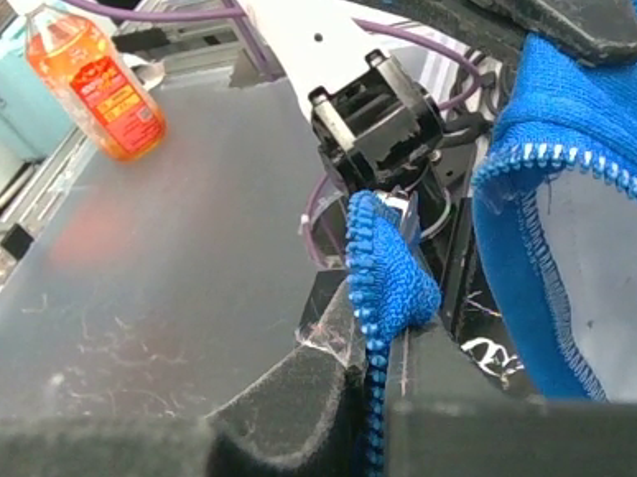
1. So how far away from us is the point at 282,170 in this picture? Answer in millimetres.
713 mm
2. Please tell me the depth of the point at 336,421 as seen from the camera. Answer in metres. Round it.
0.07 m
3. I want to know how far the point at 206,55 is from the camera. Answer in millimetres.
964 mm
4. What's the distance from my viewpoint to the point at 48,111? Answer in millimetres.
2340 mm
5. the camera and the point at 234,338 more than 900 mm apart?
no
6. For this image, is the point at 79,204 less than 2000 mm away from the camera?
yes
